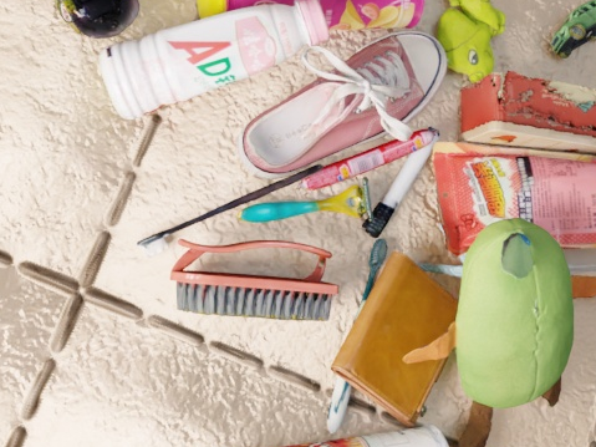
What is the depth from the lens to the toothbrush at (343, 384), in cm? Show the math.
Opposite edges: (382, 237), (331, 434)
Real span parallel to the image plane ≈ 19.0 cm
Span in the image = √((382 - 331)² + (434 - 237)²) = 203 px
Focal length ≈ 1140 px
Distance from the camera = focal length · real span / span in the image = 1140 · 19.0 / 203 = 106.7 cm
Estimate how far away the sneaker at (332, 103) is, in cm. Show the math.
Opposite edges: (250, 166), (446, 57)
Real span parallel to the image plane ≈ 21.1 cm
Span in the image = √((446 - 250)² + (166 - 57)²) = 224 px
Distance from the camera = focal length · real span / span in the image = 1140 · 21.1 / 224 = 107.4 cm
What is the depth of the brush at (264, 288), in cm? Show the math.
Opposite edges: (174, 281), (337, 285)
Real span parallel to the image plane ≈ 14.4 cm
Span in the image = √((337 - 174)² + (285 - 281)²) = 163 px
Distance from the camera = focal length · real span / span in the image = 1140 · 14.4 / 163 = 100.7 cm
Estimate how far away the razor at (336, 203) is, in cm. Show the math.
Opposite edges: (243, 220), (369, 191)
Real span parallel to the image plane ≈ 12.1 cm
Span in the image = √((369 - 243)² + (220 - 191)²) = 129 px
Distance from the camera = focal length · real span / span in the image = 1140 · 12.1 / 129 = 106.9 cm
